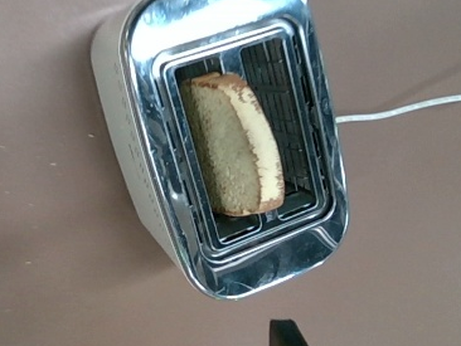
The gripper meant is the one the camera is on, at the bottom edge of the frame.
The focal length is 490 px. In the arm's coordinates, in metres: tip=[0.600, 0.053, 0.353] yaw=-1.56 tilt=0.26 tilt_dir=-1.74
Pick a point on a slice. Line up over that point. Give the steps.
Slice: at (229, 145)
Where the gripper would land: (58, 158)
Gap right in the image ~ 0.104 m
Gap up in the image ~ 0.036 m
Image right, in the arm's axes = (cos(yaw), sin(yaw)) = (cos(-1.56), sin(-1.56)) = (0.011, -1.000)
Image up, in the arm's axes = (-sin(yaw), cos(yaw)) = (1.000, 0.011)
Move = gap right * image right + gap up * image up = 0.104 * (0.011, -1.000) + 0.036 * (1.000, 0.011) = (0.037, -0.104) m
New position = tip + move = (0.600, 0.053) + (0.037, -0.104) = (0.637, -0.051) m
Distance to move = sqrt(0.037**2 + (-0.104)**2) = 0.110 m
Lined up to begin with (within 0.02 m)? 0.110 >= 0.02, so no
